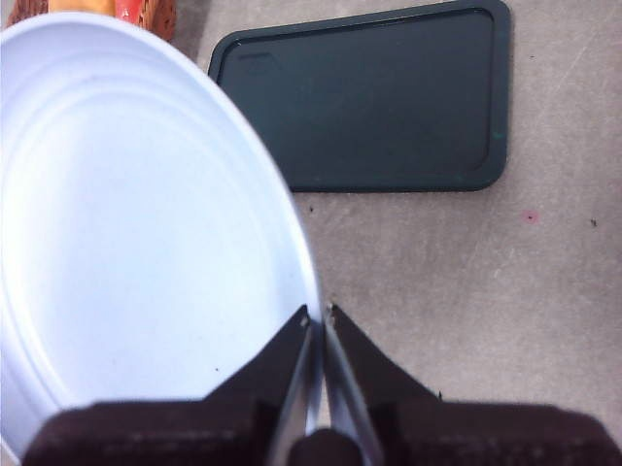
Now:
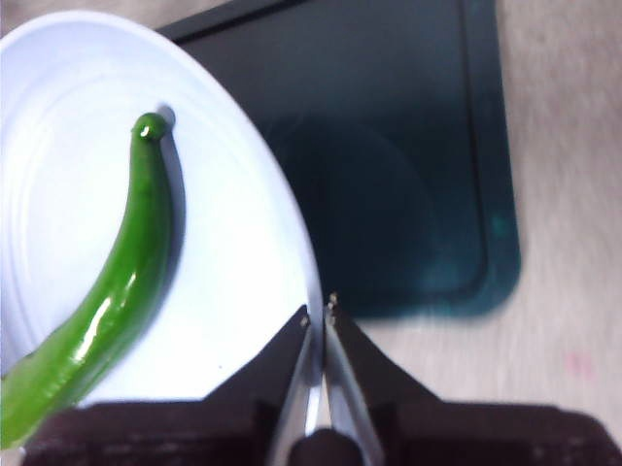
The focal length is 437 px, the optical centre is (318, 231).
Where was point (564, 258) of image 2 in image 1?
[529, 161]
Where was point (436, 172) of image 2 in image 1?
[466, 111]
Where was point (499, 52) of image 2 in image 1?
[509, 56]
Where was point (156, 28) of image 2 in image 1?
[310, 21]
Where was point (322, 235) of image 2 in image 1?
[388, 140]
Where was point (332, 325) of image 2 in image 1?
on the gripper
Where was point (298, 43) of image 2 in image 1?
[398, 40]
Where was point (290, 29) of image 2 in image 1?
[394, 33]
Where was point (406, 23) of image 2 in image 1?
[462, 39]
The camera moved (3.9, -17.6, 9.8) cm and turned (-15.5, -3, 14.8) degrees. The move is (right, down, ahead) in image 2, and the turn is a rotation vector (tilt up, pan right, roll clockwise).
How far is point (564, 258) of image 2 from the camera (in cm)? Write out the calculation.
Same point in image 1: (529, 161)
Lens distortion: small
Corrected for the turn = (529, 161) rotated by (15.5, 3, -14.8) degrees = (537, -36)
Shift in y = -36 - 258 = -294 px
Pixels from centre = -36 - 231 = -267 px
Depth = (focal length * move down - pixels from centre * move ahead) / shift = (437 * (-17.6) - (-267) * 9.8) / (-294) = (-7691.2 - (-2616.6)) / (-294) = -5074.6 / (-294) = 17.3 cm
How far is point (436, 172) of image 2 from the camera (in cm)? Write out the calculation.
Same point in image 1: (466, 111)
Lens distortion: small
Corrected for the turn = (466, 111) rotated by (15.5, 3, -14.8) degrees = (456, -78)
Shift in y = -78 - 172 = -250 px
Pixels from centre = -78 - 231 = -309 px
Depth = (focal length * move down - pixels from centre * move ahead) / shift = (437 * (-17.6) - (-309) * 9.8) / (-250) = (-7691.2 - (-3028.2)) / (-250) = -4663 / (-250) = 18.7 cm
